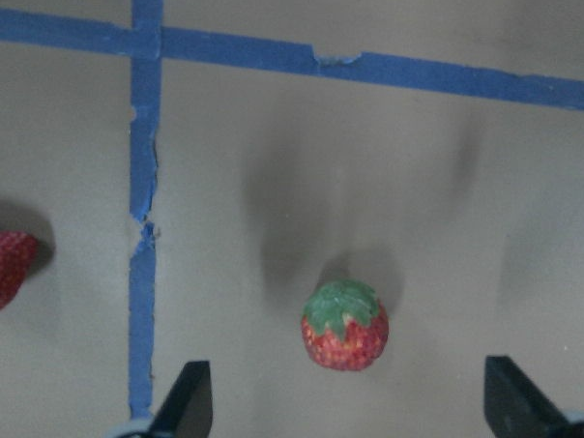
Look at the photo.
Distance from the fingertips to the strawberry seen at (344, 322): 2.0cm.
